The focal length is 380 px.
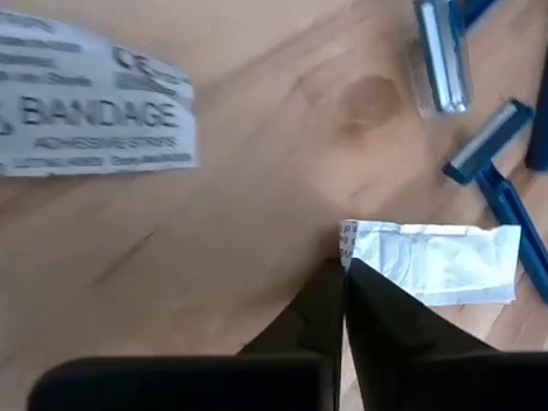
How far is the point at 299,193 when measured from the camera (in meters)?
0.098

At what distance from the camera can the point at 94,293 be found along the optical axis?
74 millimetres

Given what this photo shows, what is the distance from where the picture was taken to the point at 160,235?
81mm

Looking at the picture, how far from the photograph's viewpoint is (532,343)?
16.6cm

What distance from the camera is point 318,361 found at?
34mm

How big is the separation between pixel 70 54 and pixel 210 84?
0.088 feet

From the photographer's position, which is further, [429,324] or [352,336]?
[352,336]

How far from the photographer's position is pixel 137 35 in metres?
0.078

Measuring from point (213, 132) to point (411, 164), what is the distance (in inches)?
2.67

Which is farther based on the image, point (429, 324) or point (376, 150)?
point (376, 150)

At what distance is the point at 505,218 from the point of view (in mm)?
147

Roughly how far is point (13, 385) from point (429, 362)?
0.226 feet

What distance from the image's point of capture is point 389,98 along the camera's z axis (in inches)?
4.50

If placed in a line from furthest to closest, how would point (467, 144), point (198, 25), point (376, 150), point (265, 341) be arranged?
point (467, 144)
point (376, 150)
point (198, 25)
point (265, 341)

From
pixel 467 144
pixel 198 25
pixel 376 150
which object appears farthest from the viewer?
pixel 467 144

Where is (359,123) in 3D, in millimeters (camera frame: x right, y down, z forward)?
(25, -24, 108)

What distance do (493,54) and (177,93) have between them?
0.435 feet

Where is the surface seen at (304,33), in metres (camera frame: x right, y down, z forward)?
(0.008, -0.045, 0.098)

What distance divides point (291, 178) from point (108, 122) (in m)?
0.043

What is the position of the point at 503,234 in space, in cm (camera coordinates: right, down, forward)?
(8.3, 1.0, 12.9)

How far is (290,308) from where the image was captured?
73 millimetres

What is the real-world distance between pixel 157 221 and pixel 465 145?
0.112 meters
